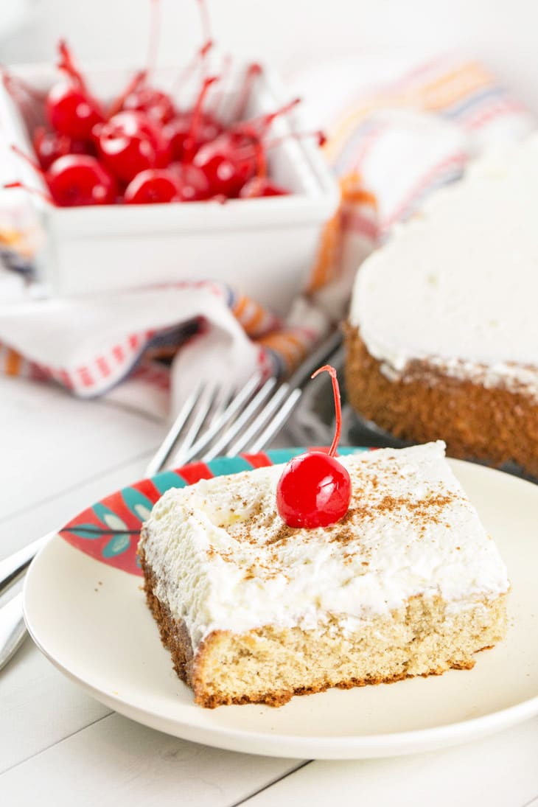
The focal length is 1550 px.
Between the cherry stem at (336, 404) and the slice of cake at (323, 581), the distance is 5.8 cm.
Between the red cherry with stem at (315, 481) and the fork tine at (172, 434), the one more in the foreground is the red cherry with stem.
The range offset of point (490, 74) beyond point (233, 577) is 43.0 cm.
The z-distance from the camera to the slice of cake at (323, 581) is 41.3 cm.
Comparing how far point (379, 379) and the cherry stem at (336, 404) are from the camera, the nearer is the cherry stem at (336, 404).
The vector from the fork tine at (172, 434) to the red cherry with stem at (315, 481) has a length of 15.3 cm.
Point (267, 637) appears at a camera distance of 41.1 cm.
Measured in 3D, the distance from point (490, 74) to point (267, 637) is 50.8 cm.
